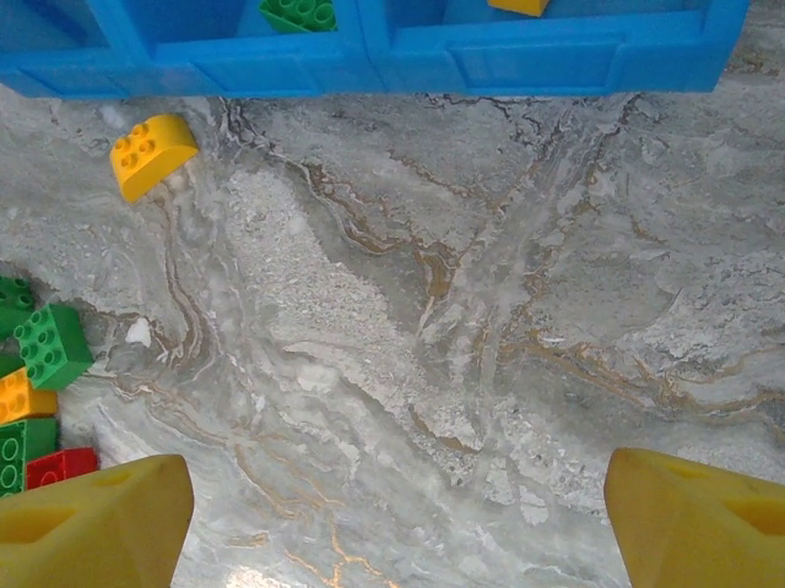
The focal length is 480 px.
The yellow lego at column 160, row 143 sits 30.3 cm from the gripper's fingertips.
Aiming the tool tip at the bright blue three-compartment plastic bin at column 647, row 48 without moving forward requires 10.0 cm right and 8.0 cm up.
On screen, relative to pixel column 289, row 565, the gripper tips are higher.
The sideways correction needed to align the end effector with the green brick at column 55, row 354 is 21.3 cm left.
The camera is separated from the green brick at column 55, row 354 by 29.8 cm.
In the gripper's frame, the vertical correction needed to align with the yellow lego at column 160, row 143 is 2.8 cm up.
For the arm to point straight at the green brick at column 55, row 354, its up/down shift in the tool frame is 8.9 cm down.
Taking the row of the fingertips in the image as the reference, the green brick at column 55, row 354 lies above it.
